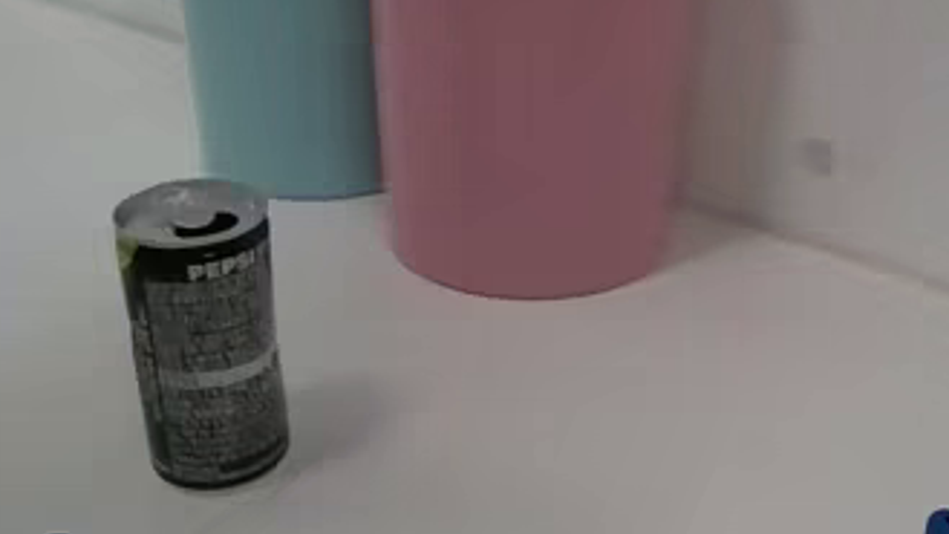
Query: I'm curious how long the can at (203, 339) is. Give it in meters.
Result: 0.111
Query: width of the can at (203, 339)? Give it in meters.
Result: 0.049
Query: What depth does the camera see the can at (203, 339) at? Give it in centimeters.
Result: 38.4
